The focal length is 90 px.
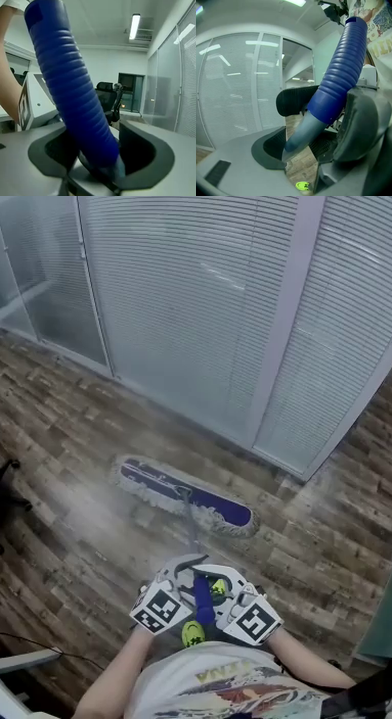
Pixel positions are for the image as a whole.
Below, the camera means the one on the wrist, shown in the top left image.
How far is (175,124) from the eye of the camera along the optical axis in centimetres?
133.5

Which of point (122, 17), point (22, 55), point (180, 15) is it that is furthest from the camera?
point (22, 55)

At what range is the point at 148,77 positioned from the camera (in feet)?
11.82

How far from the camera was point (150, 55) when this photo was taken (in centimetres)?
333.0

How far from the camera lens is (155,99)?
2.51 metres

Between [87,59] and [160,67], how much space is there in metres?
3.25

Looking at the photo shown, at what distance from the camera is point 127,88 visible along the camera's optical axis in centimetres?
437.4

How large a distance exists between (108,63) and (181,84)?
3.35 metres

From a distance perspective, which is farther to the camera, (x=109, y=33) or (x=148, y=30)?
(x=109, y=33)

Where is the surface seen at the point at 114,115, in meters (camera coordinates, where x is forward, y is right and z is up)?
(2.156, 0.376, -0.401)

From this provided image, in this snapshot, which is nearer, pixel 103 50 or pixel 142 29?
pixel 142 29

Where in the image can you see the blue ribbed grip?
(67, 82)

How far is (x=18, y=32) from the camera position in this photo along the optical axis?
2473 millimetres

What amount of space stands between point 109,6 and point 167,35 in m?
2.07

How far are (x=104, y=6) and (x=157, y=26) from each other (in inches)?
82.24

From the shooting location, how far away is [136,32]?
2.41m

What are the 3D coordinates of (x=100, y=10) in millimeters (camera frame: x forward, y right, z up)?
(2340, 68, 2996)

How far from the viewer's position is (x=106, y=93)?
181.7cm
